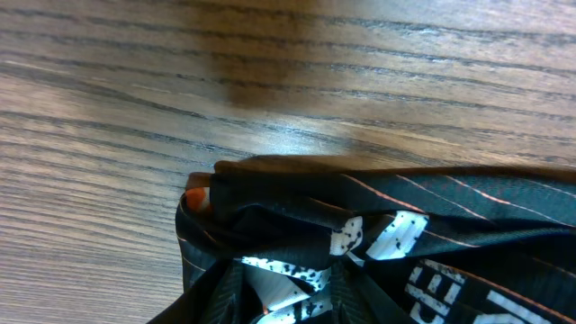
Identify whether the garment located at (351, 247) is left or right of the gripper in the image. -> right
